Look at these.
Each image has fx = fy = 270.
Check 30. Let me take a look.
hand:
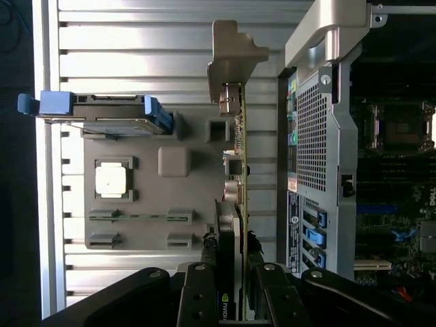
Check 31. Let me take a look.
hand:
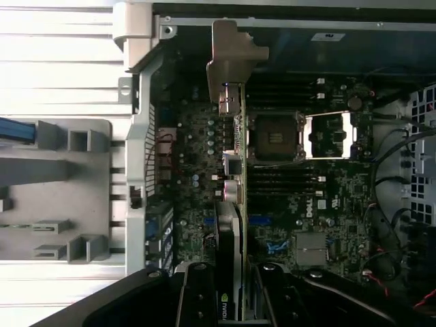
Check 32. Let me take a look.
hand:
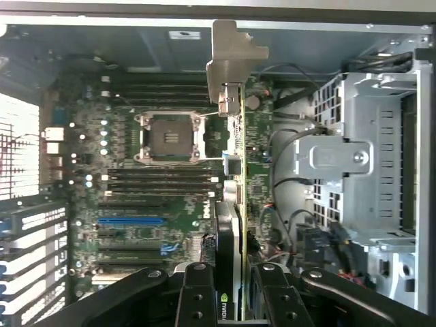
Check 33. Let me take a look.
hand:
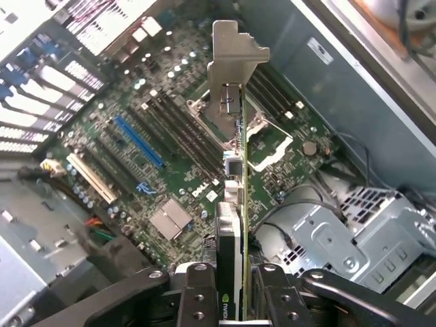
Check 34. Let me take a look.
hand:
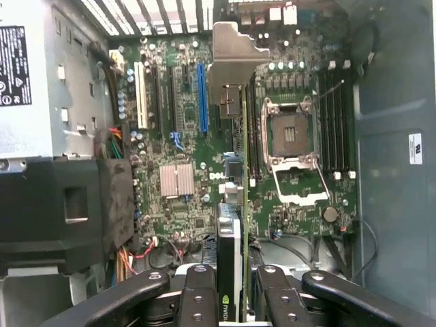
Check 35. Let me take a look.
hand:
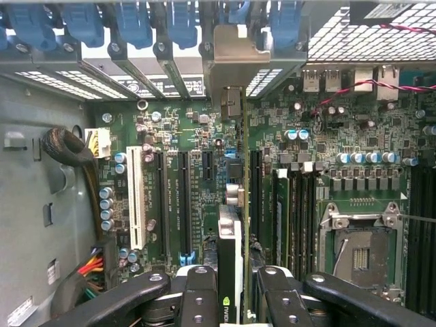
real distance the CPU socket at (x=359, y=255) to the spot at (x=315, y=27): 20.1cm
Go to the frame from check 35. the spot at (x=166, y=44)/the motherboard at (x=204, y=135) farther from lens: the motherboard at (x=204, y=135)
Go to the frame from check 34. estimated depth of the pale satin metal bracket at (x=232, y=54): 12.2cm
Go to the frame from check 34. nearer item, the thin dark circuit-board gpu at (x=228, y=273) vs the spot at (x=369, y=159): the thin dark circuit-board gpu at (x=228, y=273)
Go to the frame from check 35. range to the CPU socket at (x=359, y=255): 24.0cm
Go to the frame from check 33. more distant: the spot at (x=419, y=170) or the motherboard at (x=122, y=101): the motherboard at (x=122, y=101)
